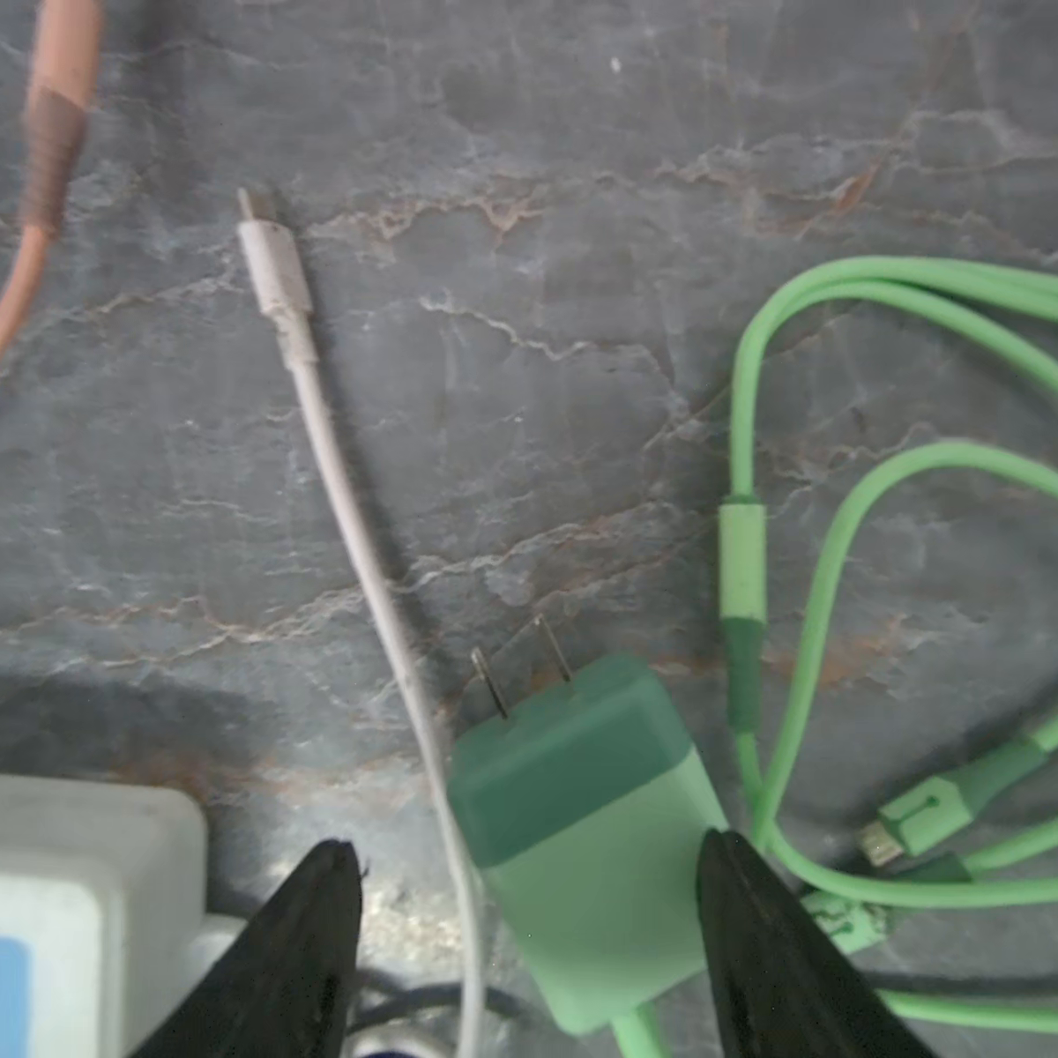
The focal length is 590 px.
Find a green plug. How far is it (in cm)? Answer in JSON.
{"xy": [588, 825], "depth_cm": 9.8}
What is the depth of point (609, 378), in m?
0.121
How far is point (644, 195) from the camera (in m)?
0.120
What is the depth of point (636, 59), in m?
0.119
